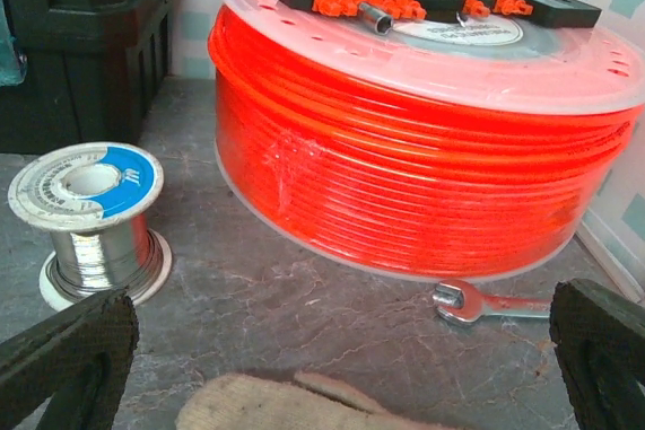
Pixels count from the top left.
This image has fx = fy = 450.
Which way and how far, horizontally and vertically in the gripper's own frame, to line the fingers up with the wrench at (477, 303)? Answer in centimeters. right 8.7 centimeters and down 11.5 centimeters
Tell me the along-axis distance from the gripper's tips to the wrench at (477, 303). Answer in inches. roughly 4.8 inches
